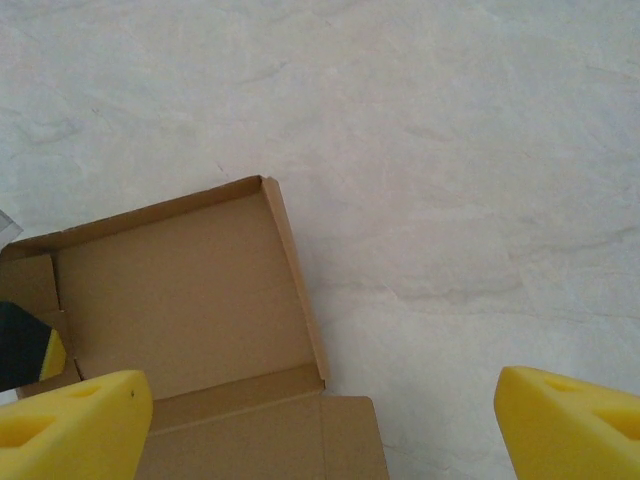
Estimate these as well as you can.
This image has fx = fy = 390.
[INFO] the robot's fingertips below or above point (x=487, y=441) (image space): above
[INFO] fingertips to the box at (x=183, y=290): 256 millimeters
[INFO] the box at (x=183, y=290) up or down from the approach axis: down
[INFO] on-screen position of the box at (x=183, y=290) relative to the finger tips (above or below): above
